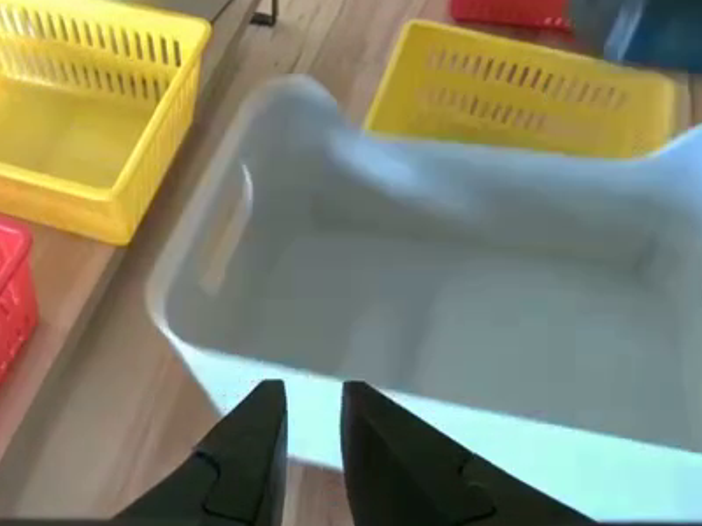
- After the wrist spins the camera 180 degrees about its viewing axis, where does the yellow basket at (474, 86) appear, left or right?
A: right B: left
- B
- If one sentence says the yellow basket at (474, 86) is not left of centre and another says the yellow basket at (474, 86) is not right of centre, which sentence is correct, the first or the second?
A: the second B: the first
- B
